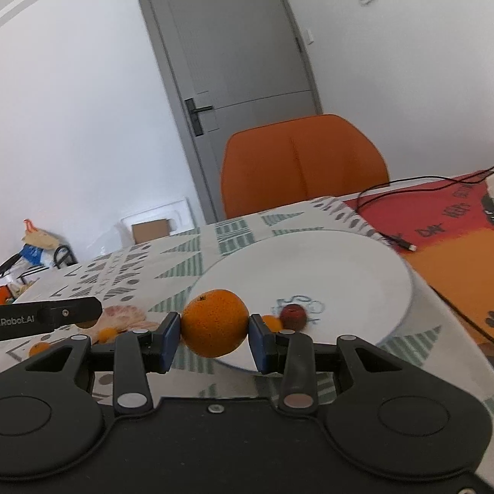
Prompt: Toward the orange at <215, 319>: must the white plate at <352, 285> shift left or right in the frame?
Response: left

Prompt: The small red fruit at <293, 316> is staying where it is; to get the orange at <215, 319> there, must it go farther from the camera or closer to it?
Response: farther

Prompt: depth check: moving the white plate at <352, 285> to the orange at <215, 319>, does it go closer to the camera or farther from it?
Response: closer

